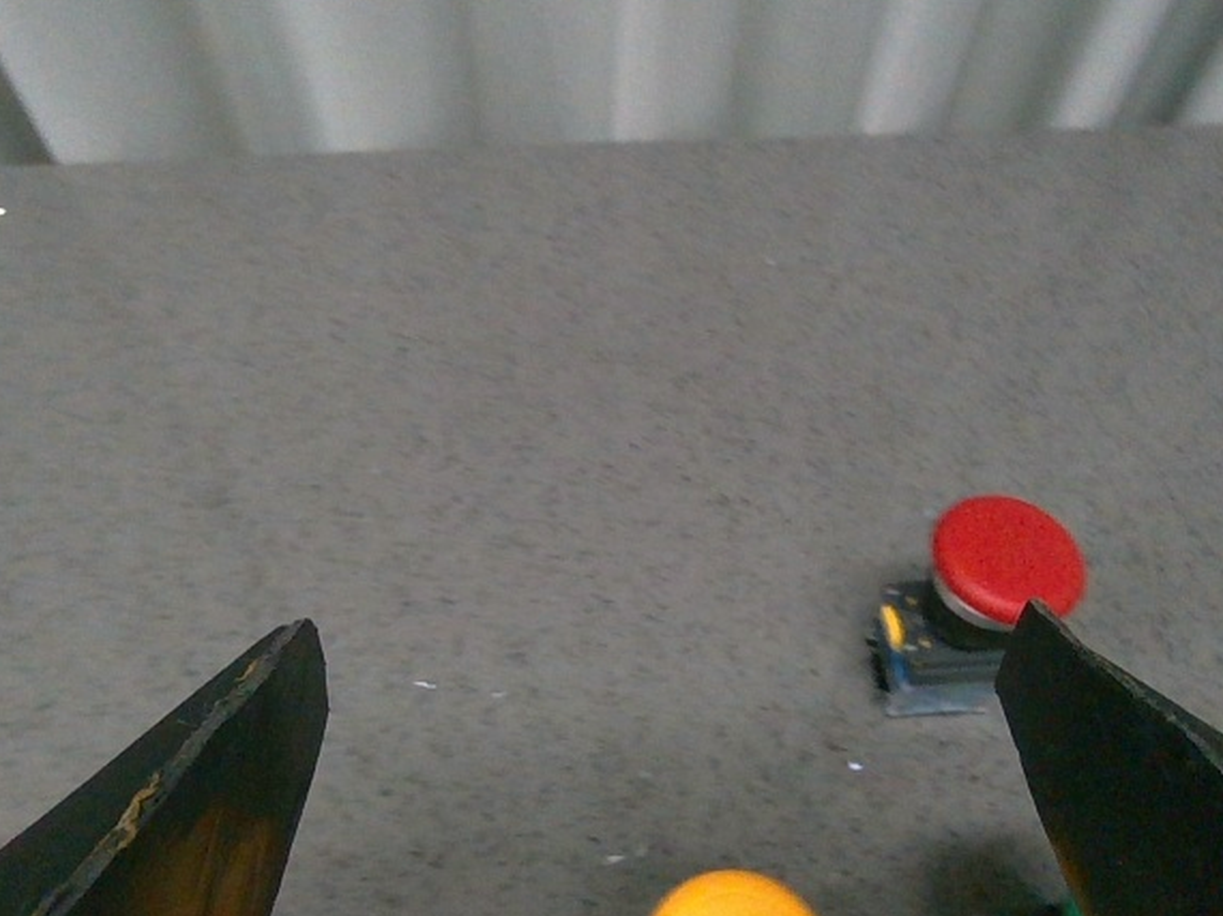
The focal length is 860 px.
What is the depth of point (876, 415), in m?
0.351
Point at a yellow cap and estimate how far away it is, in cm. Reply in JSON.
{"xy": [728, 914], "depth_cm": 16.7}
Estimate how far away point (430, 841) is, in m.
0.247
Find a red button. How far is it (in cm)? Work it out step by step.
Pixel: (1005, 554)
Edge pixels: (934, 560), (1082, 560)
Size in pixels = 1082 − 934 = 148 px
True size ≈ 3.8 cm
Distance from the camera = focal length × true size / size in pixels = 860 × 3.8 / 148 = 22.1 cm
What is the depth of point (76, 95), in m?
0.454
